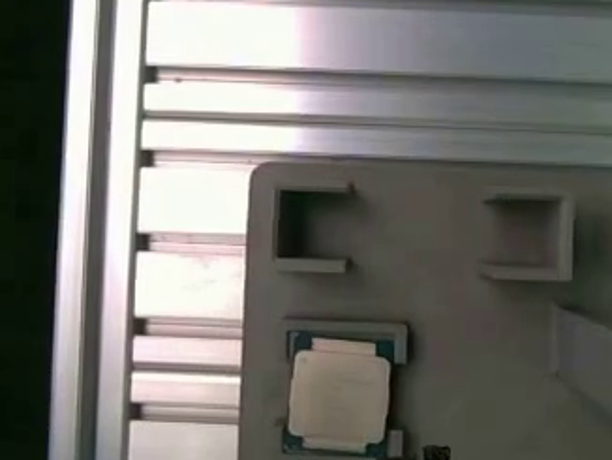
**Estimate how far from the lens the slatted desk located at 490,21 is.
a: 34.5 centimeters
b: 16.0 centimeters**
a

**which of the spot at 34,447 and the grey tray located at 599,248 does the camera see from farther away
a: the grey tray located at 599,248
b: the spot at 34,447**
b

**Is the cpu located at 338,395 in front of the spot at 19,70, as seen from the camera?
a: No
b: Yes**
b

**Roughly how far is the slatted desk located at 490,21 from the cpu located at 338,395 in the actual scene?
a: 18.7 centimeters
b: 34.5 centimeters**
a

